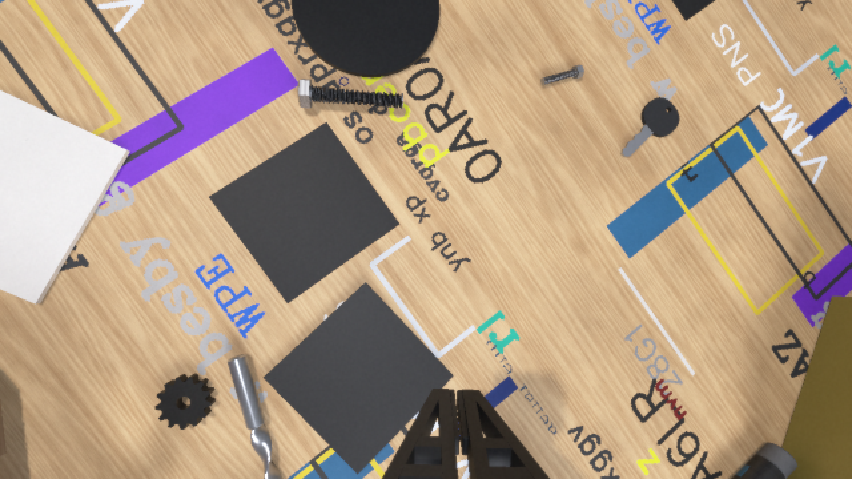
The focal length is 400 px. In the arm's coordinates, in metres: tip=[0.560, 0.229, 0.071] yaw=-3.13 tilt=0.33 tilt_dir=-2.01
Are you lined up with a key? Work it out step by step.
Key: pixel (654, 124)
Spot straight below the gripper: (409, 330)
Error right in the picture ≈ 0.167 m
Error up in the picture ≈ 0.143 m
Picture right, in the arm's axes = (cos(yaw), sin(yaw)) = (cos(-3.13), sin(-3.13)) = (-1.000, -0.012)
Picture up, in the arm's axes = (-sin(yaw), cos(yaw)) = (0.012, -1.000)
Move = error right × picture right + error up × picture up = 0.167 × (-1.000, -0.012) + 0.143 × (0.012, -1.000) = (-0.165, -0.145) m
Goal = tip + move = (0.560, 0.229) + (-0.165, -0.145) = (0.395, 0.084) m
Length of the move = √((-0.165)² + (-0.145)²) = 0.220 m
Lined up (within 0.02 m)? 0.220 ≥ 0.02, so no
